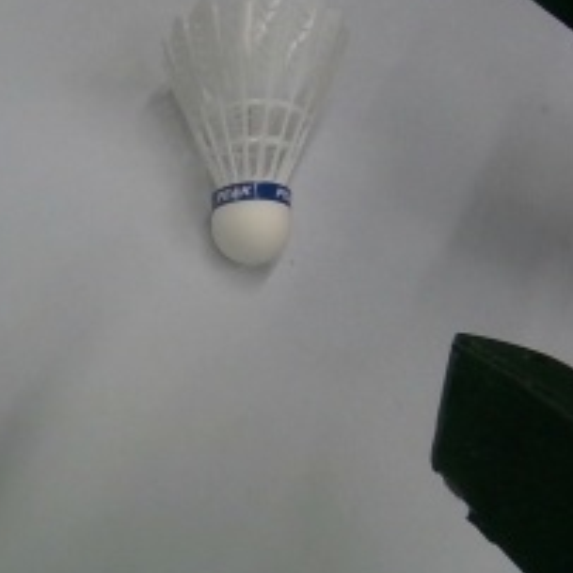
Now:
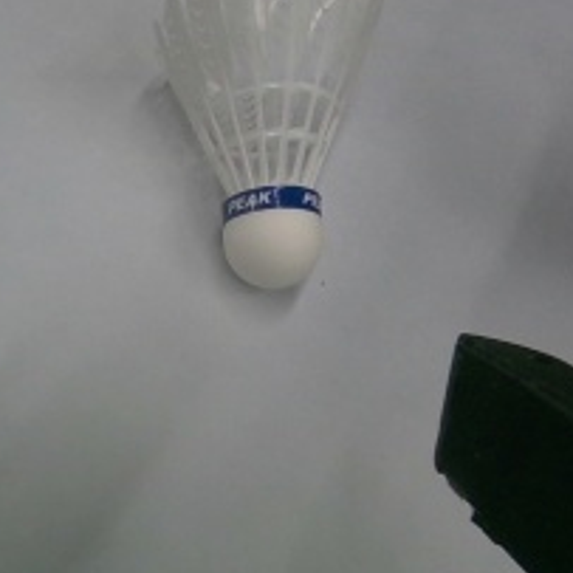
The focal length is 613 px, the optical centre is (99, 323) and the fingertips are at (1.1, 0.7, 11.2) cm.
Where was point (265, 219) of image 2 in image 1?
[246, 208]
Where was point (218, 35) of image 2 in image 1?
[215, 58]
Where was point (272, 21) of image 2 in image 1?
[257, 50]
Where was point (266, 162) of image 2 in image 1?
[248, 162]
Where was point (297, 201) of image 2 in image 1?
[271, 195]
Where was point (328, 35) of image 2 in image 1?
[302, 62]
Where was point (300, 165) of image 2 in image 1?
[275, 165]
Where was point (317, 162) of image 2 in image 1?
[289, 163]
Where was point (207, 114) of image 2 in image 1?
[203, 120]
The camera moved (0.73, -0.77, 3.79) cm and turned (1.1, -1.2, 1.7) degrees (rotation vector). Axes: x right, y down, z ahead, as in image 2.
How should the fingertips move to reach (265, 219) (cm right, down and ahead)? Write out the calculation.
In image 1: (246, 208)
Lens distortion: small
Corrected for the turn = (246, 208) rotated by (-1.1, 1.2, -1.7) degrees = (256, 215)
Parallax in x = 256 - 265 = -9 px, too small to triangulate
Estimated depth ≈ 15.1 cm
Right of the camera = (x - centre x) × depth / focal length = (265 - 99) × 15.1 / 613 = 4.1 cm
Down from the camera = (y - centre y) × depth / focal length = (219 - 323) × 15.1 / 613 = -2.6 cm
From the fingertips = (right, down, depth) - fingertips = (4.1, -2.6, 15.1) - (1.1, 0.7, 11.2) = (3.0, -3.3, 3.9) cm
Between the fingers? no
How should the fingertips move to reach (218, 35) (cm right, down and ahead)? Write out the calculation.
In image 1: (215, 58)
Lens distortion: small
Corrected for the turn = (215, 58) rotated by (-1.1, 1.2, -1.7) degrees = (220, 67)
Parallax in y = 67 - 35 = 32 px
Pixels from centre = 67 - 323 = -256 px
Depth = (focal length × move down - pixels from centre × move ahead) / parallax = (613 × (-0.77) - (-256) × 3.79) / 32 = (-472.01 - (-970.24)) / 32 = 498.23 / 32 = 15.6 cm
Right of the camera = (x - centre x) × depth / focal length = (218 - 99) × 15.6 / 613 = 3.0 cm
Down from the camera = (y - centre y) × depth / focal length = (35 - 323) × 15.6 / 613 = -7.3 cm
From the fingertips = (right, down, depth) - fingertips = (3.0, -7.3, 15.6) - (1.1, 0.7, 11.2) = (1.9, -8.0, 4.4) cm
Between the fingers? no
